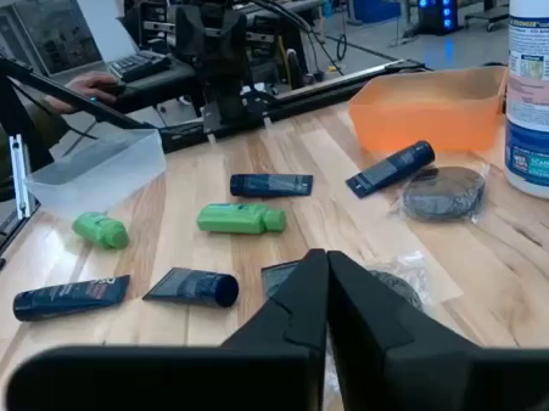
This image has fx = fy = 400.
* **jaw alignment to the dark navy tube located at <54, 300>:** 9.4 inches to the left and 6.7 inches down
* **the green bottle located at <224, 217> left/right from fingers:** 3.3 inches to the left
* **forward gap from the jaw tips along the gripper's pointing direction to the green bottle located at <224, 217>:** 12.1 inches
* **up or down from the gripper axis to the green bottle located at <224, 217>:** down
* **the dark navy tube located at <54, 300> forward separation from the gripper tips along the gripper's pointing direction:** 8.9 inches
